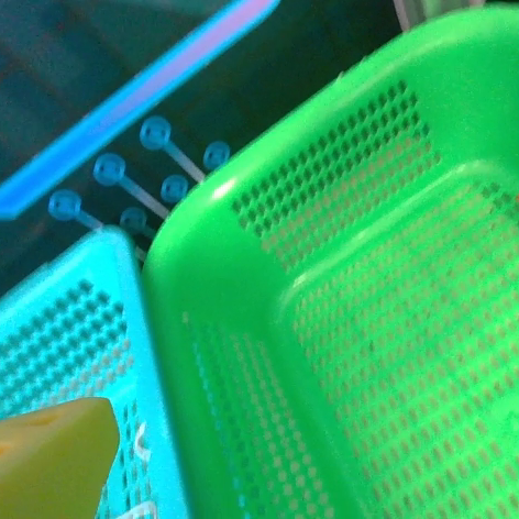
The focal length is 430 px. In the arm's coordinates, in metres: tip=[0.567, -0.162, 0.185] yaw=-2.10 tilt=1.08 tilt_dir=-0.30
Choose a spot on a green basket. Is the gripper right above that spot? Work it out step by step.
Green basket: pixel (232, 178)
Going straight down, the gripper lands at: (452, 484)
Gap right in the image: about -0.086 m
Gap up in the image: about 0.157 m
Image right, in the arm's axes = (cos(yaw), sin(yaw)) = (cos(-2.10), sin(-2.10)) = (-0.505, -0.863)
Image up, in the arm's axes = (-sin(yaw), cos(yaw)) = (0.863, -0.505)
Move = gap right * image right + gap up * image up = -0.086 * (-0.505, -0.863) + 0.157 * (0.863, -0.505) = (0.179, -0.005) m
Target = tip + move = (0.567, -0.162) + (0.179, -0.005) = (0.746, -0.167) m
Length of the move = sqrt(0.179^2 + (-0.005)^2) = 0.179 m
Lined up (within 0.02 m)? 0.179 >= 0.02, so no
